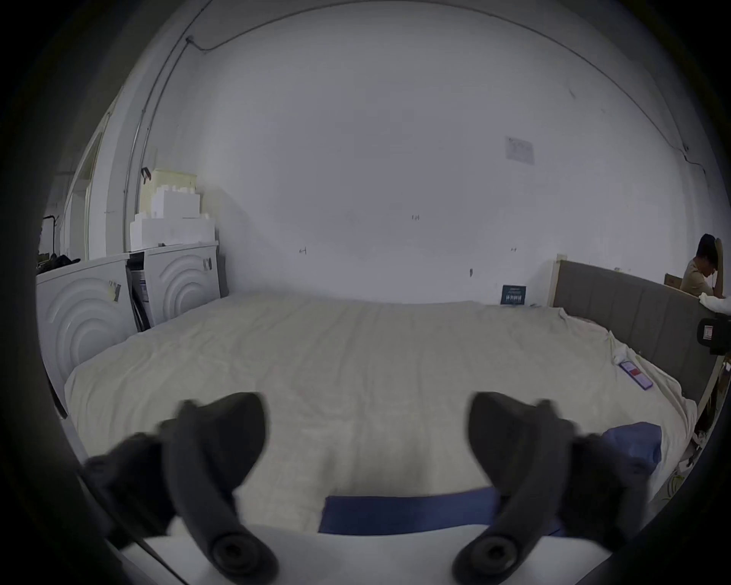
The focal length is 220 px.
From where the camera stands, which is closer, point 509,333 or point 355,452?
point 355,452

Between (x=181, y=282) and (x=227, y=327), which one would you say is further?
(x=181, y=282)

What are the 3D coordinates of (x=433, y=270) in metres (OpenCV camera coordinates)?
(0.373, -0.124, 1.161)

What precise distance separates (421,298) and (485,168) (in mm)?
857

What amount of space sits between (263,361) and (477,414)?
56.5cm

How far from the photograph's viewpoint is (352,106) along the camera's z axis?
0.981m

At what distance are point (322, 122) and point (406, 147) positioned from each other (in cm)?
54.2

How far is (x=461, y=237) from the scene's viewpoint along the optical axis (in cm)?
110.1

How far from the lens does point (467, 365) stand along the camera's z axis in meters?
0.530

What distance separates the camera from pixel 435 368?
53.0 cm

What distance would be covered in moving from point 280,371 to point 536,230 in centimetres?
147.6

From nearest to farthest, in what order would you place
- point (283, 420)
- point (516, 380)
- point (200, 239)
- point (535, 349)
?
point (283, 420), point (516, 380), point (535, 349), point (200, 239)

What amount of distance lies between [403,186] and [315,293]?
31.55 inches

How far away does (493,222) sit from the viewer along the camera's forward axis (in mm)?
1053

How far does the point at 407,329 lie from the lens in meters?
0.779

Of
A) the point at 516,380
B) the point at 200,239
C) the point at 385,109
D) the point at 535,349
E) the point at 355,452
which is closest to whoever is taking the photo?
the point at 355,452

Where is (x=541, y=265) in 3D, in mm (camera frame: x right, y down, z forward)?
(1102, -175, 1053)

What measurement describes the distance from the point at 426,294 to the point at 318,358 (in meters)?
0.807

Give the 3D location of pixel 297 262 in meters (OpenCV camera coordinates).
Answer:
(-0.418, -0.185, 1.255)

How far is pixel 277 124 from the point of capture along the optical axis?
1054 mm

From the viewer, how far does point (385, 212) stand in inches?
44.30

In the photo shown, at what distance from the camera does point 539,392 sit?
0.380m

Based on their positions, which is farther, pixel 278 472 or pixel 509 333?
pixel 509 333
